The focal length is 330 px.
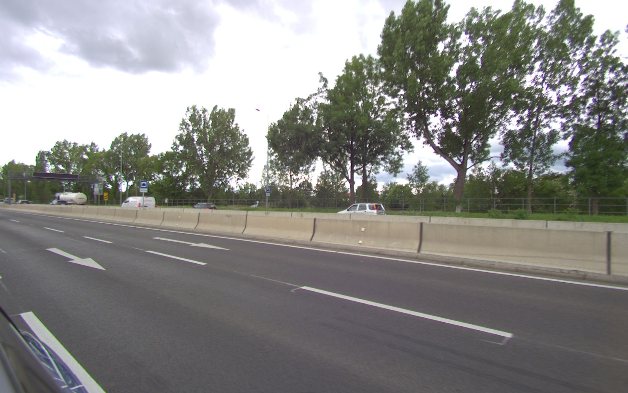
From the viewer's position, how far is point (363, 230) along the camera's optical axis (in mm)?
9242

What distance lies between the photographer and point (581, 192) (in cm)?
2451

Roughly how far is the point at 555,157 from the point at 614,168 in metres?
3.55

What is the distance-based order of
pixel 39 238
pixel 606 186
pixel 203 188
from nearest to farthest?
pixel 39 238 < pixel 606 186 < pixel 203 188

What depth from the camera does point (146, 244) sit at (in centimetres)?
1038

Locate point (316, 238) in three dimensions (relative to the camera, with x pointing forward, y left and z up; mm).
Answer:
(10182, -231, -1314)

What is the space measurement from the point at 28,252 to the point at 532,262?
1260 centimetres

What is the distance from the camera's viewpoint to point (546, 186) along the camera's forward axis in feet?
96.1

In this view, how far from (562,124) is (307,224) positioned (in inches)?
1048

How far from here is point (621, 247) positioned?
580 centimetres

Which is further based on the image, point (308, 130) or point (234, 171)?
point (234, 171)

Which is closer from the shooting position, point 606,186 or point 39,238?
point 39,238

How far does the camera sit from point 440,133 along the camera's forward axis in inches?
1231

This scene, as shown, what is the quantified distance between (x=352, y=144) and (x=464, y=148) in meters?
11.1

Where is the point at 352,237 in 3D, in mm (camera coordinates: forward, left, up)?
(9443, -1262, -1182)

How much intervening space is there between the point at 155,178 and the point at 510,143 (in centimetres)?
6576

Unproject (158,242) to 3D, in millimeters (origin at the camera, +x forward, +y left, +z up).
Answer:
(10848, 5020, -1528)

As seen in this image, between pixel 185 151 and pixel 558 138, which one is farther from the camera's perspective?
pixel 185 151

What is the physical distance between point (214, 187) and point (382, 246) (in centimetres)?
5263

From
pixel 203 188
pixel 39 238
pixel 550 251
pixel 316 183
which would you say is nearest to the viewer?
pixel 550 251

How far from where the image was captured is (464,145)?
30.9 metres

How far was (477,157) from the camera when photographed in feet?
98.8

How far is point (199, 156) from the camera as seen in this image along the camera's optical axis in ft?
182
